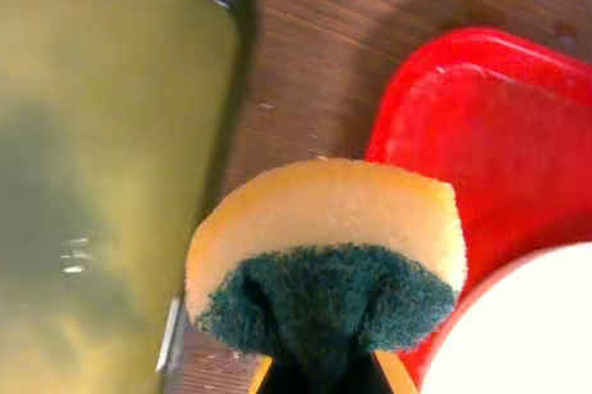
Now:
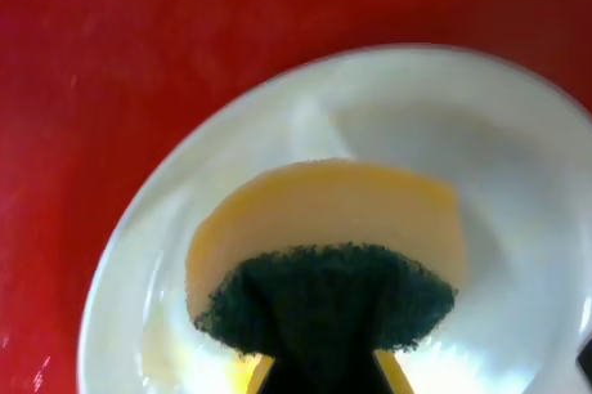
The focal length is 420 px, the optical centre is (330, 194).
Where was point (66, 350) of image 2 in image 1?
hidden
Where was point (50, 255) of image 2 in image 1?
hidden
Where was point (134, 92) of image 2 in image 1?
[470, 178]
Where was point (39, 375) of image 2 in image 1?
hidden
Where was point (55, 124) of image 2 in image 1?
hidden
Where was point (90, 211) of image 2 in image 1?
hidden
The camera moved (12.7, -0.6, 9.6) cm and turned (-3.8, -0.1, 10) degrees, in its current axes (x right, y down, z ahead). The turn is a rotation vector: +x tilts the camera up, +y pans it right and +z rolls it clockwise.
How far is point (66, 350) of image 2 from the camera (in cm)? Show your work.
In image 1: hidden, so can't triangulate
Depth ~ 13.1 cm
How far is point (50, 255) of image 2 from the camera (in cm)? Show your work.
In image 1: hidden, so can't triangulate
Depth ~ 12.5 cm
